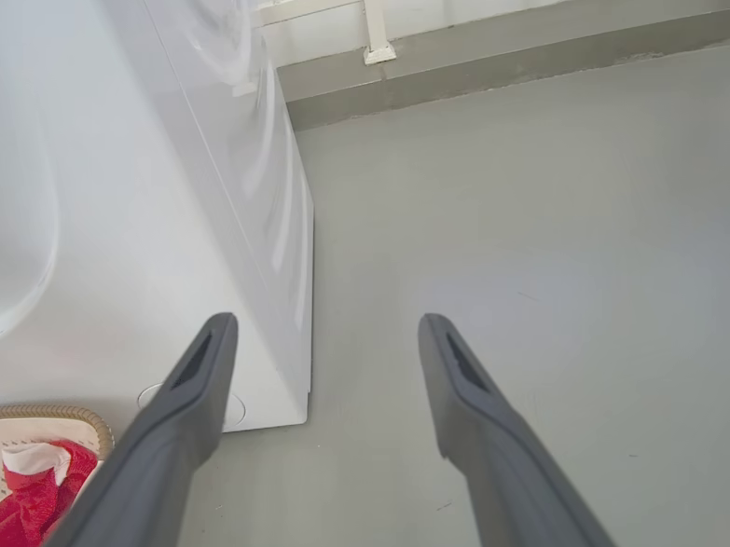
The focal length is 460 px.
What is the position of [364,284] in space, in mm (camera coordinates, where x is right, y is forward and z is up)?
(-2, 606, -16)

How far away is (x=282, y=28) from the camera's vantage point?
35.98 inches

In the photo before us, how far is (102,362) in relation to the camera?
0.366m

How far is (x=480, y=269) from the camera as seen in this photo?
59.1 centimetres

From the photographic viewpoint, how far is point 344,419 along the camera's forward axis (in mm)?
470

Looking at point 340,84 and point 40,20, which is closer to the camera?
point 40,20

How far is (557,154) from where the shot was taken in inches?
29.19

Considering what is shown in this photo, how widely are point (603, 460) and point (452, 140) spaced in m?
0.586

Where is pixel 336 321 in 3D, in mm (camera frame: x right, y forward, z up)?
(-36, 570, -60)

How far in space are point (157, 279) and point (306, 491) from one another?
0.248 m

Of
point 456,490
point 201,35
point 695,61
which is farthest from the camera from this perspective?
point 695,61

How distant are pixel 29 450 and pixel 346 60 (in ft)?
2.967

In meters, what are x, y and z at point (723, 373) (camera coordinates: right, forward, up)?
(0.320, 0.442, -0.089)

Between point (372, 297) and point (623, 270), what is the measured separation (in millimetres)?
287

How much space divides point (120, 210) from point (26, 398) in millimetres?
270

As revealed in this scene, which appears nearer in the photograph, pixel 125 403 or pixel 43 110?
pixel 43 110

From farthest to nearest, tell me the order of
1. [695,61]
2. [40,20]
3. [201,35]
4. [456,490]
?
[695,61], [456,490], [201,35], [40,20]

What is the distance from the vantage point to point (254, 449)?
46.2 centimetres

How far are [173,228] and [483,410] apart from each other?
24.5cm

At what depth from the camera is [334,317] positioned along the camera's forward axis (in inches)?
22.65

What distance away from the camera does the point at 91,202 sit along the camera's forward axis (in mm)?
257

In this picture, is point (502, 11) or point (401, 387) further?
point (502, 11)

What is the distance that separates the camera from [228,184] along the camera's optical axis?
1.039ft
